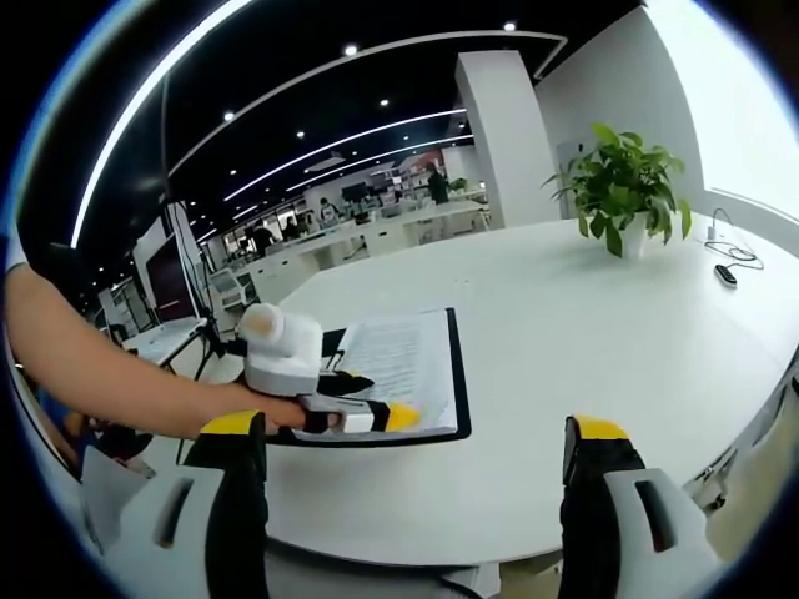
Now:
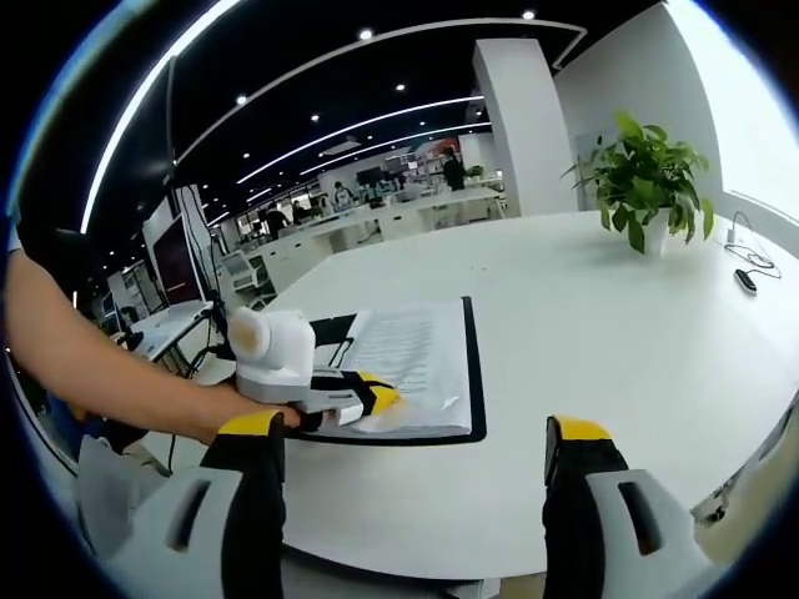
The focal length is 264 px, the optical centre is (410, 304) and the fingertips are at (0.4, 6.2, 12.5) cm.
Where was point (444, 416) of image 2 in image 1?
[431, 417]
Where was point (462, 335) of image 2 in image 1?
[447, 343]
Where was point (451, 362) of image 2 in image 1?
[436, 368]
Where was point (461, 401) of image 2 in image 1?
[446, 403]
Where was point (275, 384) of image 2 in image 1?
[285, 374]
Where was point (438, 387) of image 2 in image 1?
[425, 391]
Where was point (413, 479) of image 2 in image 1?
[405, 477]
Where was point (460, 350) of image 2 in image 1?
[444, 357]
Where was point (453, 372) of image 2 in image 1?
[439, 377]
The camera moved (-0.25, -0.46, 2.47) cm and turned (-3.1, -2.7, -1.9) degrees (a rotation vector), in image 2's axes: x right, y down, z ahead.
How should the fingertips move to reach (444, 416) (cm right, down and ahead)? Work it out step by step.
Same point in image 1: (431, 417)
Lens distortion: small
With the camera's turn undone = (431, 417) rotated by (3.1, 2.7, 1.9) degrees = (440, 402)
Disparity in y = 402 − 416 = -14 px
Pixels from centre = 402 − 304 = 98 px
Depth = (focal length × move down − pixels from centre × move ahead) ÷ disparity = (264 × (-0.46) − 98 × 2.47) ÷ (-14) = (-121.44 − 242.06) ÷ (-14) = -363.5 ÷ (-14) = 26.0 cm
Right of the camera ≈ 3.7 cm
Down from the camera ≈ 11.7 cm
From the fingertips = (right, down, depth) − fingertips = (3.7, 11.7, 26.0) − (0.4, 6.2, 12.5) = (3.3, 5.5, 13.5) cm
Between the fingers? no
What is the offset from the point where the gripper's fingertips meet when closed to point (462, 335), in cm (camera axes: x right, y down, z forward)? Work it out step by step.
Same point in image 1: (447, 343)
Lens distortion: small
With the camera's turn undone = (447, 343) rotated by (3.1, 2.7, 1.9) degrees = (458, 330)
Disparity in y = 330 − 335 = -5 px, too small to triangulate
Depth by eye ≈ 38.4 cm
Right of the camera ≈ 7.8 cm
Down from the camera ≈ 4.5 cm
From the fingertips = (right, down, depth) − fingertips = (7.8, 4.5, 38.4) − (0.4, 6.2, 12.5) = (7.4, -1.7, 25.9) cm
Between the fingers? no
